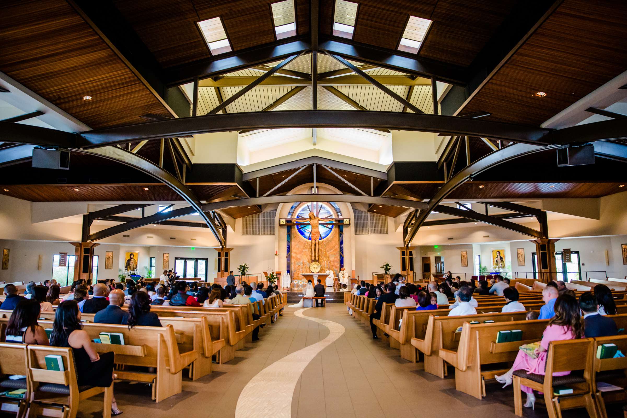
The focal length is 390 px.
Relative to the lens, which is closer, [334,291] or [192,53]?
[192,53]

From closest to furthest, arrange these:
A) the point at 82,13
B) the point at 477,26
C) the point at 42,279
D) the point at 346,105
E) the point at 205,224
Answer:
1. the point at 82,13
2. the point at 477,26
3. the point at 346,105
4. the point at 42,279
5. the point at 205,224

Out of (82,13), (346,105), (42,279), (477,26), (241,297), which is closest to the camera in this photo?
(82,13)

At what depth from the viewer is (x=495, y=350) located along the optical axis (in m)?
3.96

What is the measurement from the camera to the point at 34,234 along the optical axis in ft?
44.4

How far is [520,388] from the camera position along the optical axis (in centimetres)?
355

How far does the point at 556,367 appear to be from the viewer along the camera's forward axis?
320 centimetres

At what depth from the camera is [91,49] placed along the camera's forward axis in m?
4.52

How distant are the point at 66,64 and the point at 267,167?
10251mm

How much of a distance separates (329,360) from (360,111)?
388cm

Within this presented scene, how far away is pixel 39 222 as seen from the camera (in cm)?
1362

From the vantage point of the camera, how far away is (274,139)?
15.4 meters

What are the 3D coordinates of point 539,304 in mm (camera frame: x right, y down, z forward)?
(3870, 1632, 6688)

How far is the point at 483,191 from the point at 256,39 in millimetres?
9734

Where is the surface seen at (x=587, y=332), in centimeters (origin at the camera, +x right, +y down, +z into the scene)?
(251, 114, 358)

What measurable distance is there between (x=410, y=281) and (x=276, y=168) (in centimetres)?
936

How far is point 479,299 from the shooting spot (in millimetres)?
7902

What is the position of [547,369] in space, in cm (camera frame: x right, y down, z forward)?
(192, 131, 319)

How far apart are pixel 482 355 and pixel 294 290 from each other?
15.4 meters

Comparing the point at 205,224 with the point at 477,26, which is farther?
the point at 205,224

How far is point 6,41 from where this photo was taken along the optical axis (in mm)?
4082

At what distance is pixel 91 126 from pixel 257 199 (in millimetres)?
7680

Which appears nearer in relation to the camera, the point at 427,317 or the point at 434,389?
the point at 434,389
